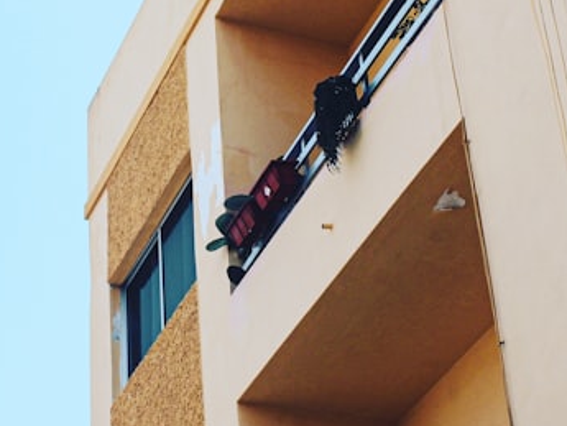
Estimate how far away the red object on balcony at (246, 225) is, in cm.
1283.6
